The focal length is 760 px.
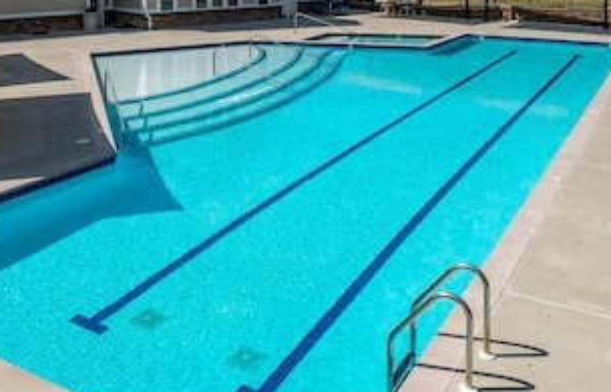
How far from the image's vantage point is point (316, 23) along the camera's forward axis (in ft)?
97.3

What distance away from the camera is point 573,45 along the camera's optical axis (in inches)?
999

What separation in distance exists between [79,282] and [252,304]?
1.67m

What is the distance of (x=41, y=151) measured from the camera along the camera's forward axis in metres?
10.2

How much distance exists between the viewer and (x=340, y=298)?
7.07m

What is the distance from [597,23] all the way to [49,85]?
2239 centimetres

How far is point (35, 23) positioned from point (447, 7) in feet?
57.2

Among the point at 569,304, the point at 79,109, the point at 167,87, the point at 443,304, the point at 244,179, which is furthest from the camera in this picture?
the point at 167,87

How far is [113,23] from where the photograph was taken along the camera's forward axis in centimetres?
2763

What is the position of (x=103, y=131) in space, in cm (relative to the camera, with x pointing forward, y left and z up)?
(1153, 314, 100)

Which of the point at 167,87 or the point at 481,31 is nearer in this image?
the point at 167,87

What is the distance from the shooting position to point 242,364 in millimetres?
5883

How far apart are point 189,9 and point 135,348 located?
2368 cm

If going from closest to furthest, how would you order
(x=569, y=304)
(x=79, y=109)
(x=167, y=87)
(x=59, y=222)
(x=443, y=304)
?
(x=569, y=304), (x=443, y=304), (x=59, y=222), (x=79, y=109), (x=167, y=87)

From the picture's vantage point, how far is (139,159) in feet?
36.8

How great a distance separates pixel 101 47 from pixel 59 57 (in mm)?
2239

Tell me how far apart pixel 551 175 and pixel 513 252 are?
2760mm

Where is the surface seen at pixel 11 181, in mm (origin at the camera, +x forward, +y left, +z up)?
(8607, 3446, 164)

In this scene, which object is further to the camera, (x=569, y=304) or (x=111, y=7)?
(x=111, y=7)

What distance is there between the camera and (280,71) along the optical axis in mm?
19990

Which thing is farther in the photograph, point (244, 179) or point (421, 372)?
point (244, 179)

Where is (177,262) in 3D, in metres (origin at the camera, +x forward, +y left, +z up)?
(7.56, 1.29, -0.67)

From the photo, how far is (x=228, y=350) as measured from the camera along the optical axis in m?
6.06
